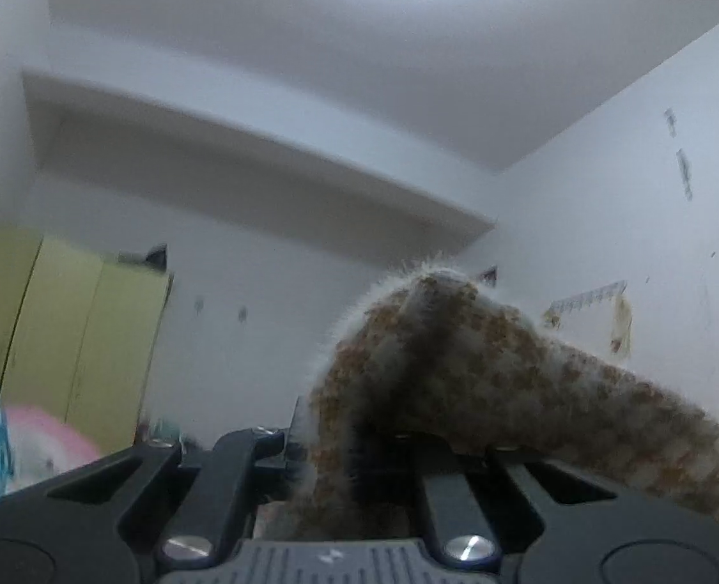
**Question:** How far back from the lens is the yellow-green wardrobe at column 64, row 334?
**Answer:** That's 6.9 feet.

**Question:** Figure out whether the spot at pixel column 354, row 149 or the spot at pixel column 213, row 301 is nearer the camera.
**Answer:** The spot at pixel column 354, row 149, it seems.

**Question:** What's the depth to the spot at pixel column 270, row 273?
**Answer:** Roughly 10.0 feet.

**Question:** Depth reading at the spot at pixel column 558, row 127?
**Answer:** Around 7.5 feet.

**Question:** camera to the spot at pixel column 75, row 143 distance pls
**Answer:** Close to 9.1 feet.

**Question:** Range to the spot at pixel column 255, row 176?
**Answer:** Maybe 10.2 feet.

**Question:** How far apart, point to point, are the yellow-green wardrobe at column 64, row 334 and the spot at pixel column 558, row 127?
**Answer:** I get 9.2 feet.

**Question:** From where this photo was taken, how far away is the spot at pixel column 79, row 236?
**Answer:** The depth is 8.7 feet.

